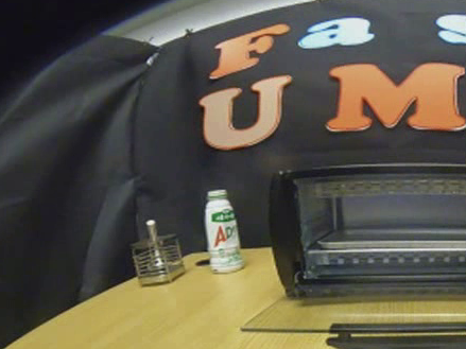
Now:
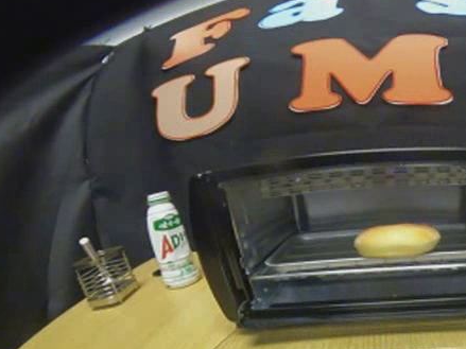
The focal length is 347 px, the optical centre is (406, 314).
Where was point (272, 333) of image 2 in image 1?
[314, 299]
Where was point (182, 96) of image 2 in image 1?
[228, 107]
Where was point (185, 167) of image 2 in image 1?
[225, 174]
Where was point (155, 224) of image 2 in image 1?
[213, 216]
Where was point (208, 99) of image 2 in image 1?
[253, 113]
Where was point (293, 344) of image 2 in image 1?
[335, 306]
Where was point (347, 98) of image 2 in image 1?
[377, 121]
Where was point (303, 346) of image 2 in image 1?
[343, 307]
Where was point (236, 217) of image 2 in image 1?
[301, 207]
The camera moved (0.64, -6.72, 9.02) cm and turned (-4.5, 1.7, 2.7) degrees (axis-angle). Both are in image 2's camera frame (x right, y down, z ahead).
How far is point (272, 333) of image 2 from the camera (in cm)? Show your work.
Match in image 1: (314, 299)
Lens distortion: too large to triangulate
Depth ~ 31.6 cm
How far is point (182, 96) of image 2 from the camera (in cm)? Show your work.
Match in image 1: (228, 107)
Lens distortion: too large to triangulate
Depth ~ 57.8 cm
